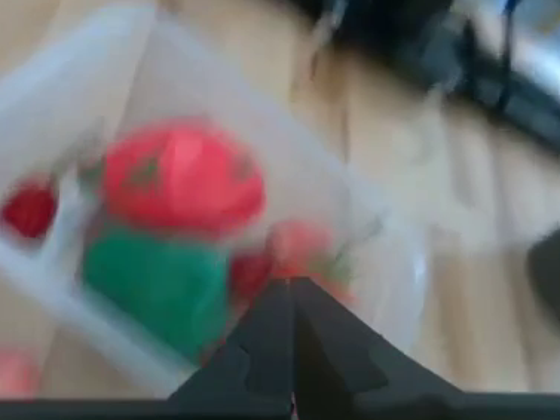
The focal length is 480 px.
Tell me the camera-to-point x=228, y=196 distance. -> 0.180 meters
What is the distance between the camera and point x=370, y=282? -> 0.268 meters
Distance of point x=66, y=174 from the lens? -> 0.199 meters
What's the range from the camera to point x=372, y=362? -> 0.067 meters
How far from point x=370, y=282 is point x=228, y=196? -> 0.120 meters
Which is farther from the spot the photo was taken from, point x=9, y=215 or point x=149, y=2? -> Point x=149, y=2
